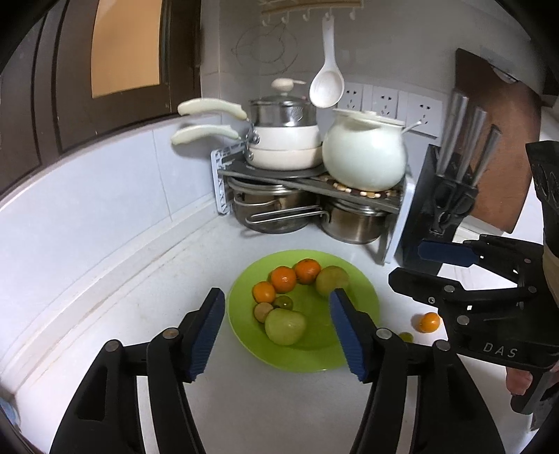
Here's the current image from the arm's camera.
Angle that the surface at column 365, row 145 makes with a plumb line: 10 degrees
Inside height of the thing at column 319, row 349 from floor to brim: 0.6 inches
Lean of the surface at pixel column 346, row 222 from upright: 3 degrees
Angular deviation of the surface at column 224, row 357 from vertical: 90 degrees
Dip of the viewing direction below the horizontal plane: 33 degrees
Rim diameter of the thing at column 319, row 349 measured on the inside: 7.9 inches
